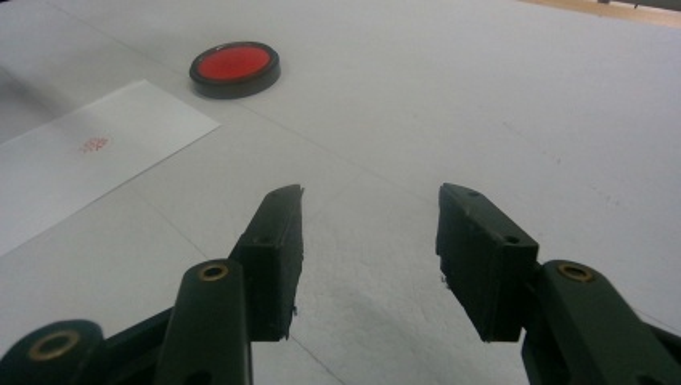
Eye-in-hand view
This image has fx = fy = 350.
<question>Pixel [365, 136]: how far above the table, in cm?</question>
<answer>Approx. 0 cm</answer>
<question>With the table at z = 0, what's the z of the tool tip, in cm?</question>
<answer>Approx. 5 cm</answer>
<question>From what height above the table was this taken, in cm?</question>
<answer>Approx. 14 cm</answer>
